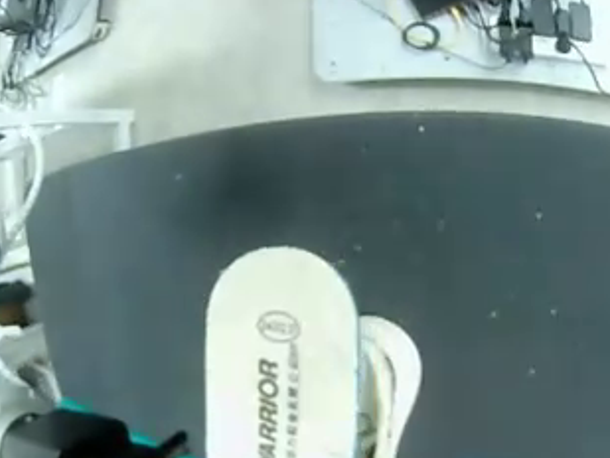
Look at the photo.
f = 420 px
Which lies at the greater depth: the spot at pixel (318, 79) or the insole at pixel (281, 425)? the spot at pixel (318, 79)
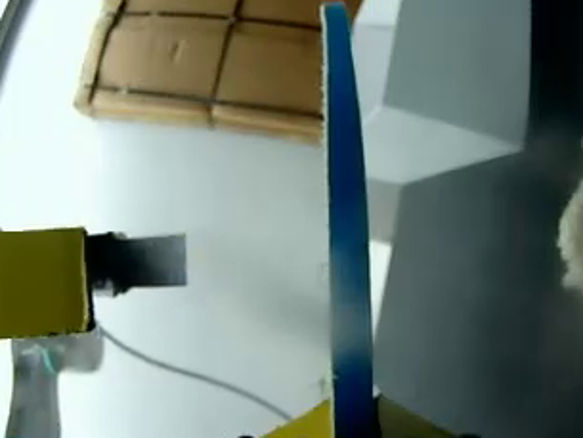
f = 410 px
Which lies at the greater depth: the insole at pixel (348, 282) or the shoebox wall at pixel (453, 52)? the shoebox wall
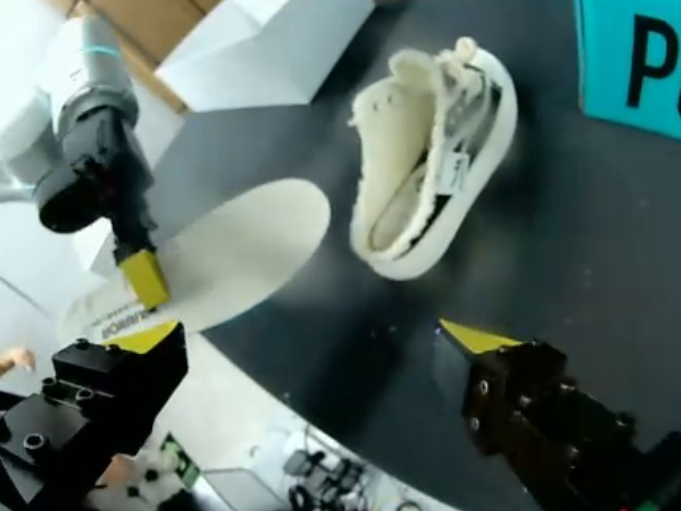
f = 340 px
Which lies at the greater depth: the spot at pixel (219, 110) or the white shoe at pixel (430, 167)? the spot at pixel (219, 110)
